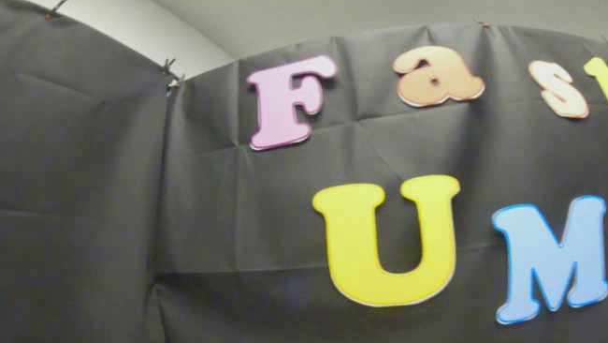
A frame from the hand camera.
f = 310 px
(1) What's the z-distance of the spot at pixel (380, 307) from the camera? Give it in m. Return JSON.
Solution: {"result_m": 0.633}
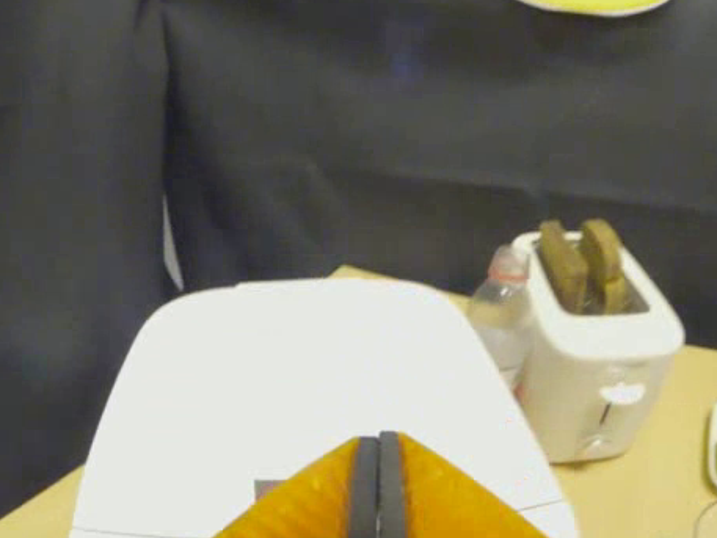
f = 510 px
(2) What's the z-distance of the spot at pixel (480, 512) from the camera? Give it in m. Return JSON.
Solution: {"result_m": 0.104}
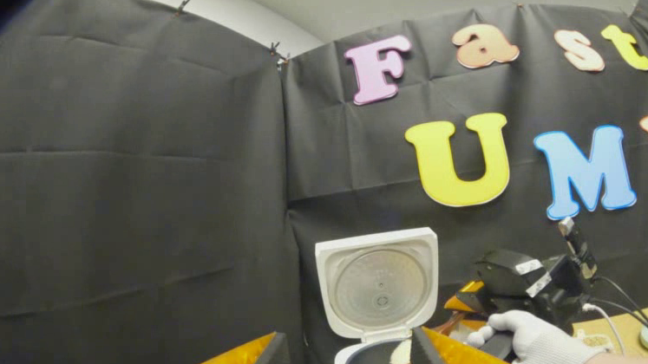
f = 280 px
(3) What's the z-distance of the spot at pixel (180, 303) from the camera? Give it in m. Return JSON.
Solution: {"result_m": 0.689}
